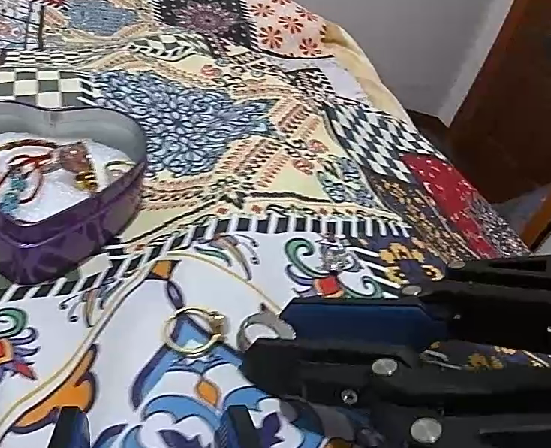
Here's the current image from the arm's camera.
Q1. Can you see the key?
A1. No.

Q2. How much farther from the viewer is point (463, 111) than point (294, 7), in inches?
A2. How much farther point (463, 111) is than point (294, 7) from the camera: 55 inches.

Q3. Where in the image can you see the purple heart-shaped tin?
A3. (47, 196)

